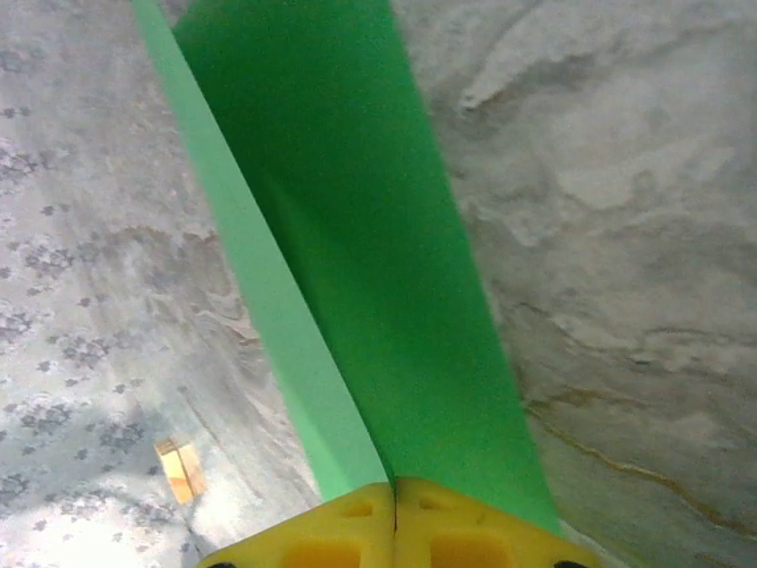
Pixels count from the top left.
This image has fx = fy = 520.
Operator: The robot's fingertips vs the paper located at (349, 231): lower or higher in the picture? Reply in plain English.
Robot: The robot's fingertips are lower in the picture.
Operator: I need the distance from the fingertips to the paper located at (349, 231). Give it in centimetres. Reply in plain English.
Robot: roughly 5.8 centimeters
